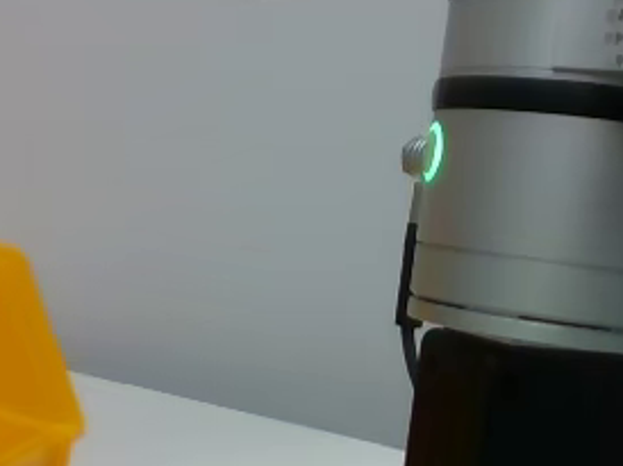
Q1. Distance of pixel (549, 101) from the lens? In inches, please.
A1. It's about 10.3 in away.

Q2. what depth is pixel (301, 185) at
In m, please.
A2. 0.907 m or so.

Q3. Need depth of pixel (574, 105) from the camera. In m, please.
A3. 0.261 m or so.

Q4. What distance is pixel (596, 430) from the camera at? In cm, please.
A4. The camera is 26.4 cm from pixel (596, 430).

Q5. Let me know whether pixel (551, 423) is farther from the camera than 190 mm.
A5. Yes.

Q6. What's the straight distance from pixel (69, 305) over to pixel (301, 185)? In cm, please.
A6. About 17.2 cm.

